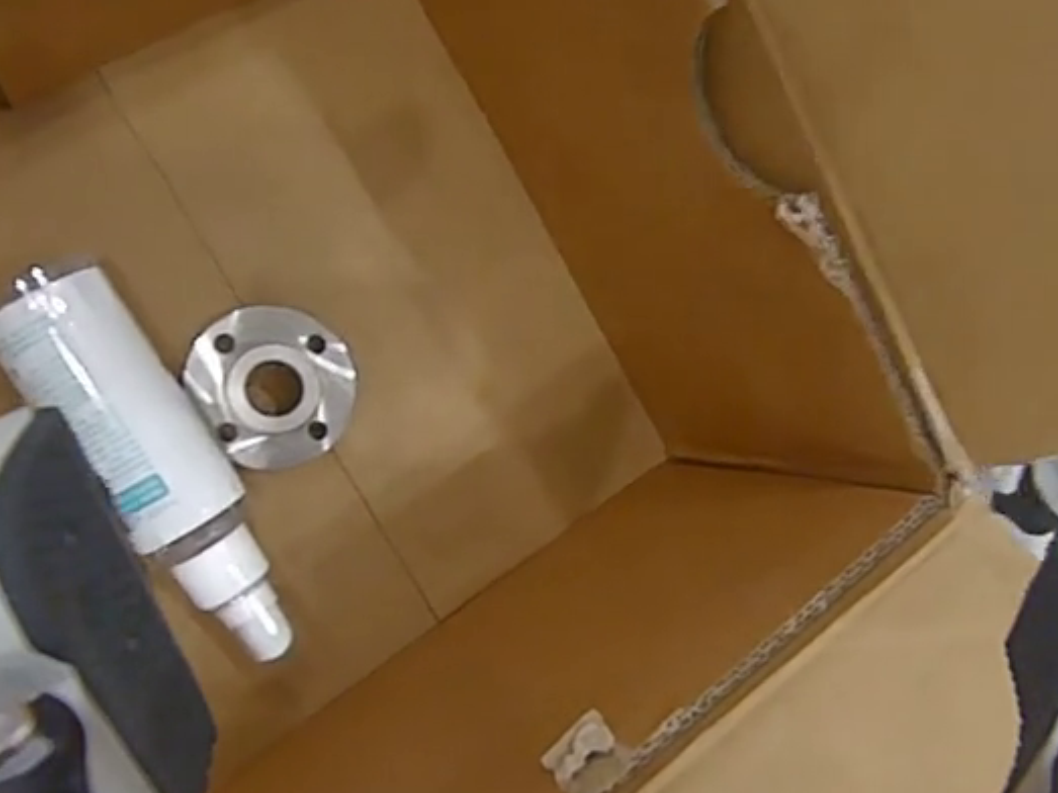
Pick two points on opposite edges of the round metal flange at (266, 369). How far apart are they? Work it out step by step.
True span ≈ 5.7 cm
Endpoints: (231, 312), (319, 454)
Span in pixels = √((319 − 231)² + (454 − 312)²) = 167 px
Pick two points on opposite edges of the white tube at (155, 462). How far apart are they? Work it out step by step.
True span ≈ 14.2 cm
Endpoints: (22, 278), (288, 647)
Span in pixels = √((288 − 22)² + (647 − 278)²) = 455 px
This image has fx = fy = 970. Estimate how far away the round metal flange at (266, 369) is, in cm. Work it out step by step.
Depth = focal length × true span ÷ span in pixels = 970 × 5.7 ÷ 167 = 33.1 cm
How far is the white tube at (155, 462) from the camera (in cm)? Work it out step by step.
Depth = focal length × true span ÷ span in pixels = 970 × 14.2 ÷ 455 = 30.3 cm
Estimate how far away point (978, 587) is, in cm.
26.6
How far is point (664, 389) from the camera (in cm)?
38.2
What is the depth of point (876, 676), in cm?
25.2
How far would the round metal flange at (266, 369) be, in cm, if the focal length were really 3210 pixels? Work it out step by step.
Depth = focal length × true span ÷ span in pixels = 3210 × 5.7 ÷ 167 = 109.6 cm
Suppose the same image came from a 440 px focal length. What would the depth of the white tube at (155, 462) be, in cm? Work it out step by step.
Depth = focal length × true span ÷ span in pixels = 440 × 14.2 ÷ 455 = 13.7 cm
